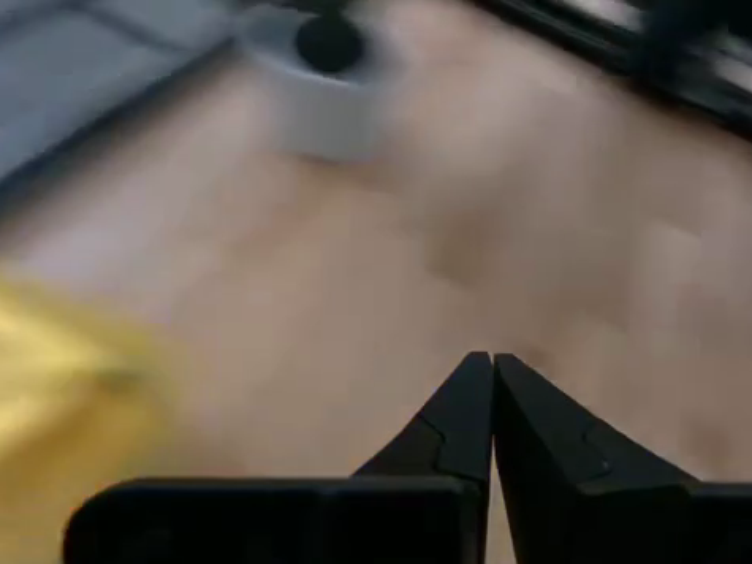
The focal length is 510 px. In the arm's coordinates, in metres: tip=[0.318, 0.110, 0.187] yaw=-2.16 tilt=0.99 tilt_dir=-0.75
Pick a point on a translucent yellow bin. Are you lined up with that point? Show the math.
Translucent yellow bin: pixel (54, 403)
Spot straight below the gripper: (381, 544)
Error right in the picture: about -0.147 m
Error up in the picture: about 0.035 m
Picture right, in the arm's axes = (cos(yaw), sin(yaw)) = (cos(-2.16), sin(-2.16)) = (-0.556, -0.831)
Picture up, in the arm's axes = (-sin(yaw), cos(yaw)) = (0.831, -0.556)
Move = error right * picture right + error up * picture up = -0.147 * (-0.556, -0.831) + 0.035 * (0.831, -0.556) = (0.111, 0.103) m
Target = tip + move = (0.318, 0.110) + (0.111, 0.103) = (0.429, 0.213) m
Distance to move = sqrt(0.111^2 + 0.103^2) = 0.151 m
Lined up (within 0.02 m)? 0.151 >= 0.02, so no
